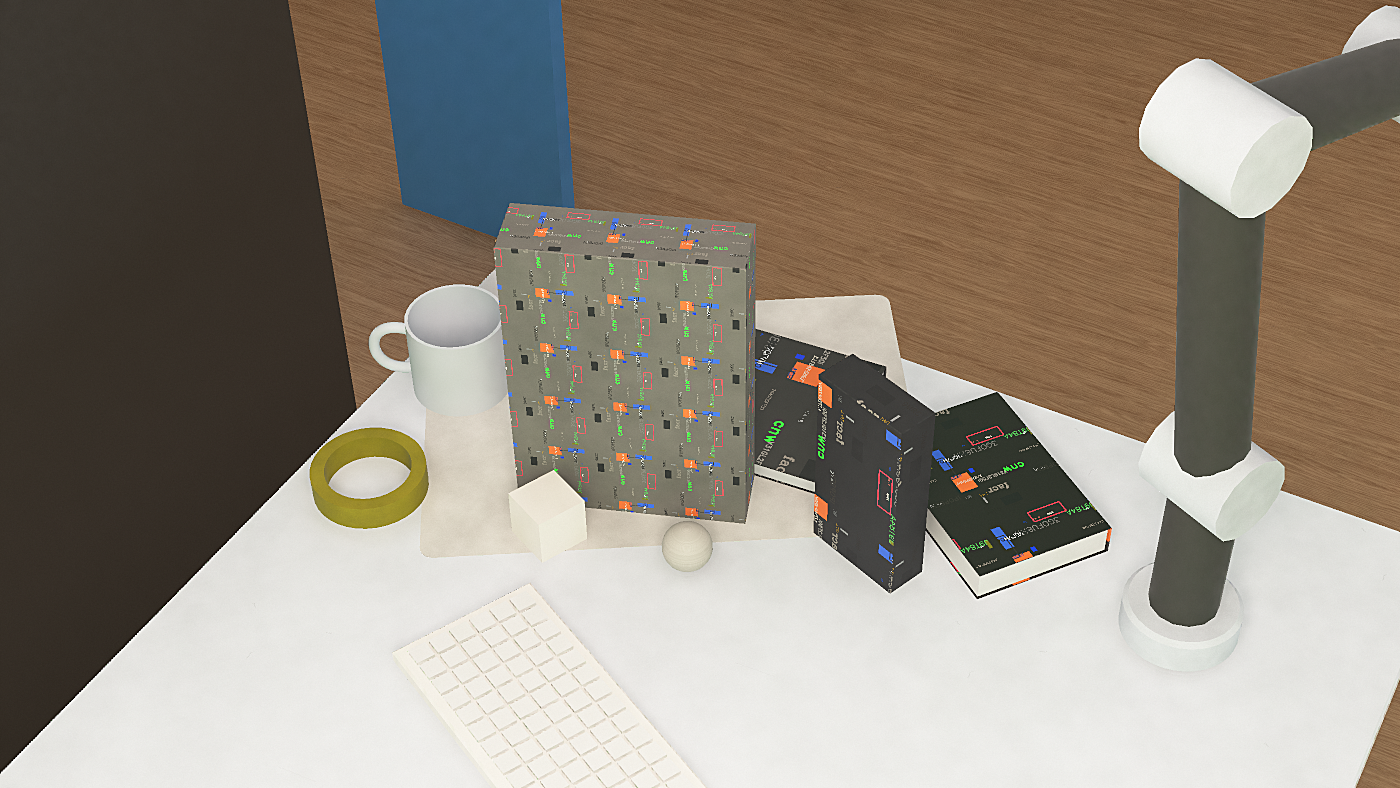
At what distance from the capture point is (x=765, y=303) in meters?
2.035

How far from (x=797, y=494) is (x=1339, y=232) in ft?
5.977

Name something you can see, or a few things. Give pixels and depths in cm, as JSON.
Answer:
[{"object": "mug", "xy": [451, 369], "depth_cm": 188.6}, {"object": "box", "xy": [872, 471], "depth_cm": 169.3}]

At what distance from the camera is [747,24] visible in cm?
383.6

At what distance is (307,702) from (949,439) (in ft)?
1.942

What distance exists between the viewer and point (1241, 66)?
371.8cm

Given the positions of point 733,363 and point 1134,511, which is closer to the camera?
point 733,363

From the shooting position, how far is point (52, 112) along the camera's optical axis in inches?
73.43

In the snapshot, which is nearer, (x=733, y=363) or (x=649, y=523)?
(x=733, y=363)

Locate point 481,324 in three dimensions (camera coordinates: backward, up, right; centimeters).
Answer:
(-195.9, 6.4, -20.2)

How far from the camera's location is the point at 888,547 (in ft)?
5.667

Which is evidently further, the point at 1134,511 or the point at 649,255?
the point at 1134,511

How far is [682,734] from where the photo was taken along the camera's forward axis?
165.6cm

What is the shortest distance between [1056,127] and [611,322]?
6.754ft

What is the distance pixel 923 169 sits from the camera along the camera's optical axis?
3.510 m

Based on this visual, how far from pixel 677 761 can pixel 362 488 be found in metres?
0.417

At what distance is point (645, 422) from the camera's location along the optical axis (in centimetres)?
175.6

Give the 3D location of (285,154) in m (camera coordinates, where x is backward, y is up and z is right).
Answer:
(-2.198, 0.248, -0.429)
